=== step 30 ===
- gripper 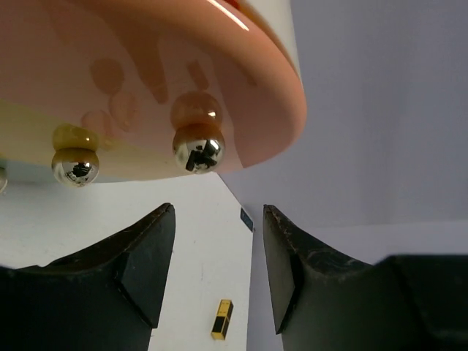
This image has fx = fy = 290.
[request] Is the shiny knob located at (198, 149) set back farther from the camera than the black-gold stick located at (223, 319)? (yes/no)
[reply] no
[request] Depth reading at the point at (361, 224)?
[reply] 81.0 centimetres
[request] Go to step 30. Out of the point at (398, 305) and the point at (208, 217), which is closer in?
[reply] the point at (398, 305)
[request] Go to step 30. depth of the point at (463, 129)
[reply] 47.6 centimetres
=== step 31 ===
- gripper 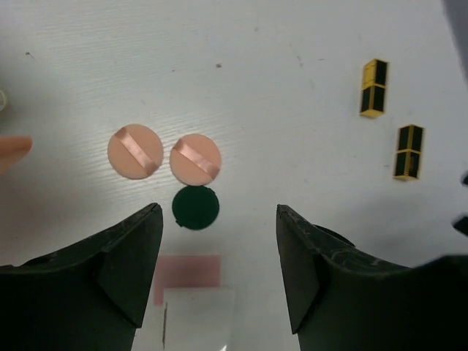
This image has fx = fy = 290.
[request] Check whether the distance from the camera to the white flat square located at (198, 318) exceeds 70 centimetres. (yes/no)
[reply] no
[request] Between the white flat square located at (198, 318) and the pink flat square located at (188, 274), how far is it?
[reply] 4.6 centimetres
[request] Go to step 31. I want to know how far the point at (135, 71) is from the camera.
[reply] 32.8 centimetres
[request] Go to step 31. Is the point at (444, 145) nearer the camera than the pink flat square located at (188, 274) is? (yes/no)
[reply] no
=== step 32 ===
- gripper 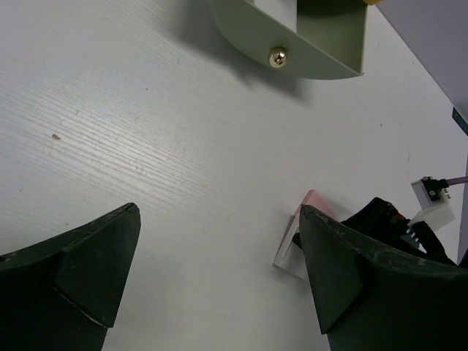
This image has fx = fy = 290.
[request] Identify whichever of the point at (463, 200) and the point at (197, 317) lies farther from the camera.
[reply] the point at (463, 200)
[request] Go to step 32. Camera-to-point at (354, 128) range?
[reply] 49.4 centimetres
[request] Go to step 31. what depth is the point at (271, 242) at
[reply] 35.3 centimetres
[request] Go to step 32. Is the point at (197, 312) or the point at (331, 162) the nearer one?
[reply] the point at (197, 312)
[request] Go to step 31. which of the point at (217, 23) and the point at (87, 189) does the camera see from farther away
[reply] the point at (217, 23)
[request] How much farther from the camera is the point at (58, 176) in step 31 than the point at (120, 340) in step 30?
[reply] 22.1 centimetres
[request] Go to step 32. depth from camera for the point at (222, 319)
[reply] 33.5 centimetres
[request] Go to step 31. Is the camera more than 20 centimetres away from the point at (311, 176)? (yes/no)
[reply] yes
